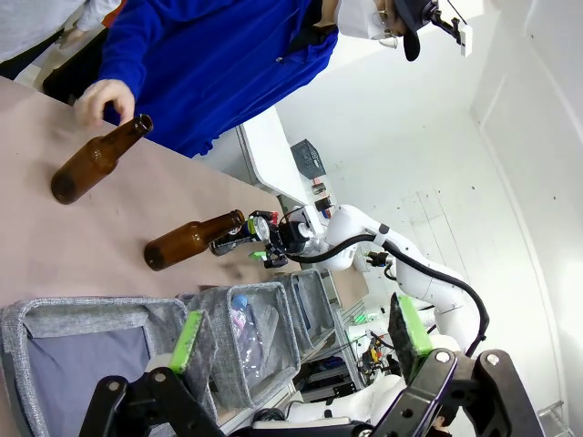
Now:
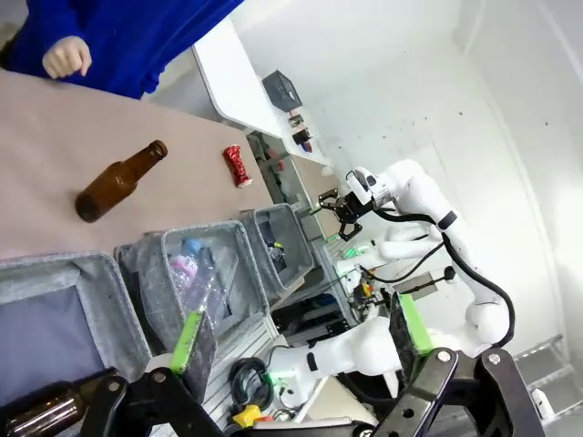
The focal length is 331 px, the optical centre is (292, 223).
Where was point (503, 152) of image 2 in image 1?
[512, 225]
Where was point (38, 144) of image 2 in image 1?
[113, 190]
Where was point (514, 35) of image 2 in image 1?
[528, 110]
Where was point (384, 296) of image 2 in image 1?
[391, 363]
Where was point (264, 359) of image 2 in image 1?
[283, 410]
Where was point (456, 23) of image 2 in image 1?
[474, 98]
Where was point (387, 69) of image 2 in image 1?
[405, 142]
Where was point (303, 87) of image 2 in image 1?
[326, 156]
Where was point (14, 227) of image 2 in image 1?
[90, 265]
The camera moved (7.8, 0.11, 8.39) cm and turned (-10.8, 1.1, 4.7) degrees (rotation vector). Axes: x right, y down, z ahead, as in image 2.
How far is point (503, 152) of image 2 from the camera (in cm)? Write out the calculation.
Match in image 1: (512, 225)
Lens distortion: too large to triangulate
Depth ≈ 290.5 cm
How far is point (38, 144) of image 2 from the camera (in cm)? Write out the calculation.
Match in image 1: (113, 190)
Lens distortion: too large to triangulate
Depth ≈ 41.0 cm
